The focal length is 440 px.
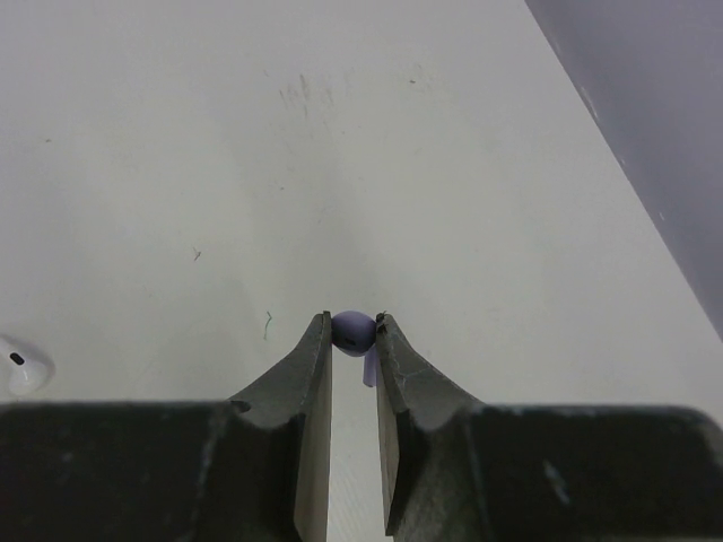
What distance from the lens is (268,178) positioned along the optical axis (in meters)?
0.293

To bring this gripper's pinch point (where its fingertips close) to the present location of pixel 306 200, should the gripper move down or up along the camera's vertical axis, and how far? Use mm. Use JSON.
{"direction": "up", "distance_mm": 66}

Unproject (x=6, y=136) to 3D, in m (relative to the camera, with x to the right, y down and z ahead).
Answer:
(-0.201, -0.077, 0.247)

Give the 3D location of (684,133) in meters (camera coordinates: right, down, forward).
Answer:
(0.313, -0.134, 0.423)

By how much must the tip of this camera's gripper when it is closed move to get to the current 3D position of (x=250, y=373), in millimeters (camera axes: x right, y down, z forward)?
(-61, 41, 101)

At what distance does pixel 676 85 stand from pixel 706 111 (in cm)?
3.7

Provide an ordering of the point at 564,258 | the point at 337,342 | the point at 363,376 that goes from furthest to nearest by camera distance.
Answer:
1. the point at 564,258
2. the point at 363,376
3. the point at 337,342

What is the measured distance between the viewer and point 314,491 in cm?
7.0

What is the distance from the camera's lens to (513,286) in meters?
0.333

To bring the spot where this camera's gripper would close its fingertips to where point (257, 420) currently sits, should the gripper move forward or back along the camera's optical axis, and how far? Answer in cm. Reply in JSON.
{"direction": "back", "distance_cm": 10.8}

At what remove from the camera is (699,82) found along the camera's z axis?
400 millimetres

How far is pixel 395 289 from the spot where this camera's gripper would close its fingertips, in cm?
15.1

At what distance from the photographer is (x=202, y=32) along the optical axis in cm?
31.3

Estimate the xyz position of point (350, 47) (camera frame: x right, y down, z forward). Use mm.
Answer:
(-9, -182, 356)

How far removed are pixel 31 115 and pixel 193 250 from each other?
4.81 inches

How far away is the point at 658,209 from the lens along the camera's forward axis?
43.7cm

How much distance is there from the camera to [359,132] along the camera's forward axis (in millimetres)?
331

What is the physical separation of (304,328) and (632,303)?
0.282 m

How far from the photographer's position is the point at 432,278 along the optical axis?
31.1 cm

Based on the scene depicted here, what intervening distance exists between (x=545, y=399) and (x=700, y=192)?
28.5 cm

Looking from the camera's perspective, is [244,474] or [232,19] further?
[232,19]

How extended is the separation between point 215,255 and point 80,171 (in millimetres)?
91

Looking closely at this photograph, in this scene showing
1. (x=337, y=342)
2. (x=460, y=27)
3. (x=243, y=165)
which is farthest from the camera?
(x=460, y=27)

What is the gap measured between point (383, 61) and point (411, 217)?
5.57 inches

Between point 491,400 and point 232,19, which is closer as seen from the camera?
point 491,400

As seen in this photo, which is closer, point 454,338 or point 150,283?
point 150,283

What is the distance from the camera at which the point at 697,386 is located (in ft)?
1.194
